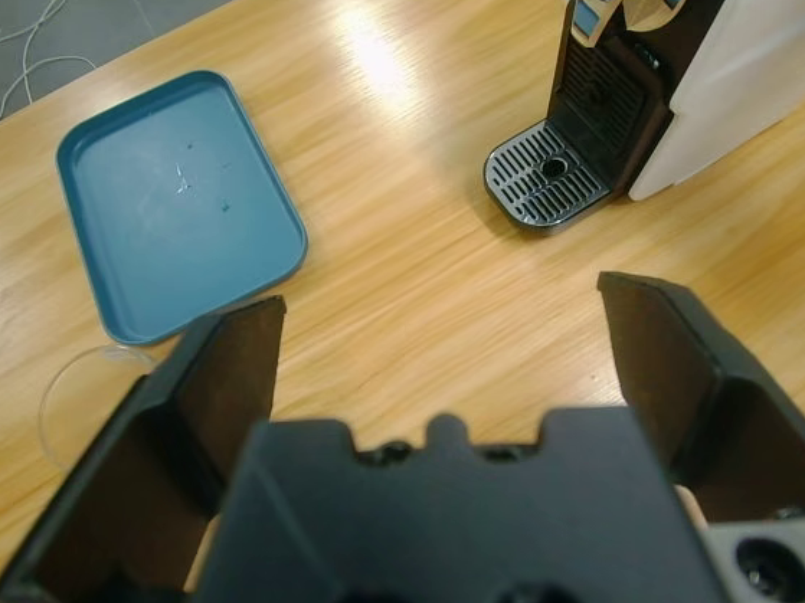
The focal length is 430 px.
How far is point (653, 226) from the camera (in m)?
0.338
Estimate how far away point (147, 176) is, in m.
0.374
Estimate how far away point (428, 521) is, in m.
0.047
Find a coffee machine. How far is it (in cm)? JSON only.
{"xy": [689, 52], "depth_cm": 20.9}
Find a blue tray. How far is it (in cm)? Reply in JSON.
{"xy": [186, 220], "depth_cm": 35.9}
